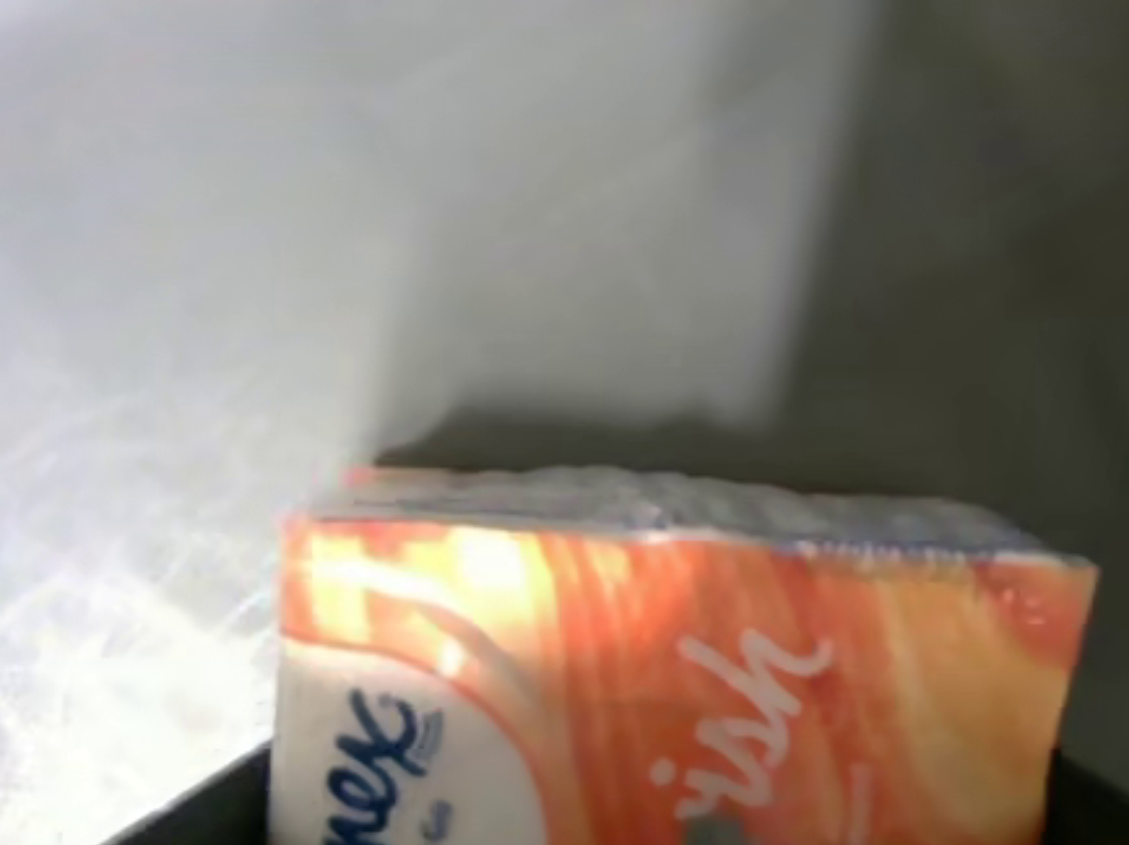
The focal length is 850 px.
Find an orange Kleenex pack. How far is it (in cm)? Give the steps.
Location: (672, 703)
Edge pixels: (279, 702), (1062, 702)
Apparent span = 1062 − 279 = 783 px
Physical span ≈ 6.6 cm
Distance from the camera = focal length × physical span / apparent span = 850 × 6.6 / 783 = 7.2 cm
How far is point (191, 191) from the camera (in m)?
0.090
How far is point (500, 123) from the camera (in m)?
0.093
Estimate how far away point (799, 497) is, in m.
0.095
